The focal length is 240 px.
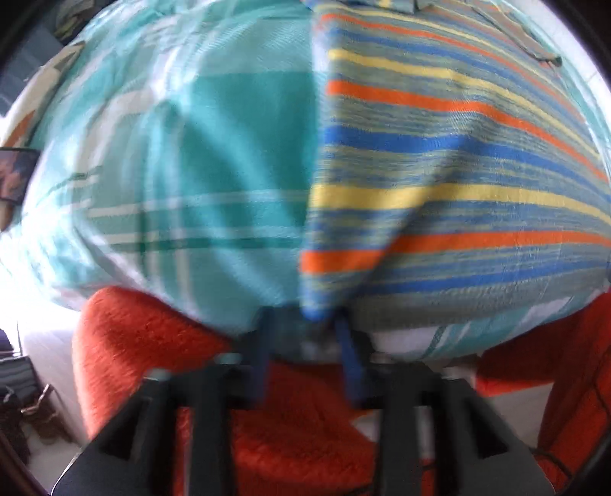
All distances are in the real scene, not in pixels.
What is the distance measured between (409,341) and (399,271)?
0.160 feet

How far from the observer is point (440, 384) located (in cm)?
6.2

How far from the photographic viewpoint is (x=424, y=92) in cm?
9.2

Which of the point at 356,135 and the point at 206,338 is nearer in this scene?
the point at 356,135

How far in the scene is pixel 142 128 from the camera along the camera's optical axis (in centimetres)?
11.4

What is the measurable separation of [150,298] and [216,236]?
0.231ft

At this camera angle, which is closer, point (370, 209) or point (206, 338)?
point (370, 209)

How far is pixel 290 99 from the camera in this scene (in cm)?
10.4

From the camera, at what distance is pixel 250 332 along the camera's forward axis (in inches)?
3.78

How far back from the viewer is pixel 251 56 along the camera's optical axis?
11.5 centimetres

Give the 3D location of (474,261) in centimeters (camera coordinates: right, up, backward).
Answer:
(9.1, -0.5, -10.1)

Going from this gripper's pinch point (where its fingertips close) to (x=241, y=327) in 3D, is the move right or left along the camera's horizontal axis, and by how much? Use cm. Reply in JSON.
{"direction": "left", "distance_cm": 3.4}

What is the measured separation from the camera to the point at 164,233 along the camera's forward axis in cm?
11.0

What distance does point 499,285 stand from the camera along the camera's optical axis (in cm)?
10.3

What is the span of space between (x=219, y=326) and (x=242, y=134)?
4.08 inches

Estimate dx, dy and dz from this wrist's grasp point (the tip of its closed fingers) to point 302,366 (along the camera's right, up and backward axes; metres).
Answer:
(0.000, -0.035, -0.002)

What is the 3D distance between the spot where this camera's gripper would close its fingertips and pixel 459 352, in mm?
119

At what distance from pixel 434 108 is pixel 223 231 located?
0.413ft

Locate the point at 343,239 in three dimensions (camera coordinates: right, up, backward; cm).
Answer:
(1.8, 0.6, -10.3)

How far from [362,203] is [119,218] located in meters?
0.135

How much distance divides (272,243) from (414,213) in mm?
68

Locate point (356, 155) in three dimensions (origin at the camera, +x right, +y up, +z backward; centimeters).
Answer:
(2.4, 4.3, -9.7)

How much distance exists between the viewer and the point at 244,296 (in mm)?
116

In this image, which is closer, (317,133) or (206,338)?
(317,133)

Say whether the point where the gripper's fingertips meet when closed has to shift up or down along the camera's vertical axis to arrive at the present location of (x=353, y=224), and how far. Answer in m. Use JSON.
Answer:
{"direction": "up", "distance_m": 0.047}
